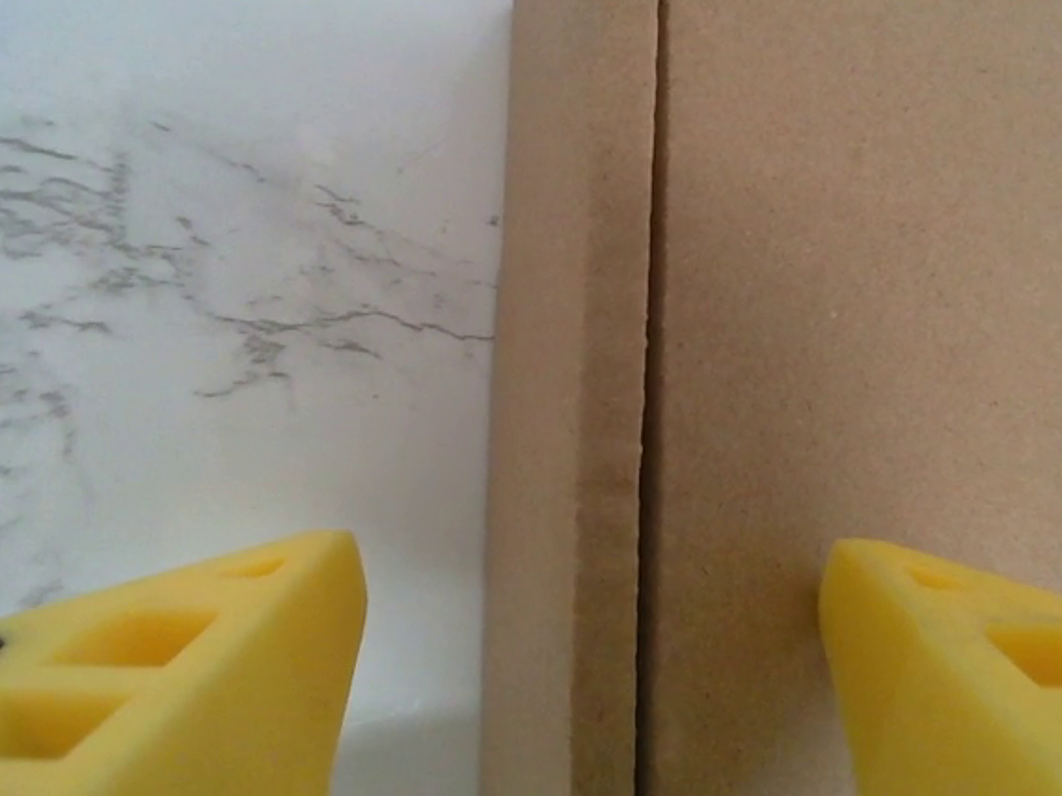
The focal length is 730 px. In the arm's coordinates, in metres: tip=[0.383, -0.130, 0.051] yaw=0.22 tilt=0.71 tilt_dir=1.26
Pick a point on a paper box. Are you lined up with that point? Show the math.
Paper box: pixel (889, 274)
Where the gripper would land, going straight down: (595, 572)
Offset right in the image: about 0.041 m
Offset up in the image: about 0.041 m
Image right, in the arm's axes = (cos(yaw), sin(yaw)) = (cos(0.22), sin(0.22)) = (0.976, 0.218)
Image up, in the arm's axes = (-sin(yaw), cos(yaw)) = (-0.218, 0.976)
Move = offset right * image right + offset up * image up = 0.041 * (0.976, 0.218) + 0.041 * (-0.218, 0.976) = (0.031, 0.049) m
New position = tip + move = (0.383, -0.130) + (0.031, 0.049) = (0.414, -0.081) m
Distance to move = sqrt(0.031^2 + 0.049^2) = 0.058 m
Lined up (within 0.02 m)? 0.058 >= 0.02, so no
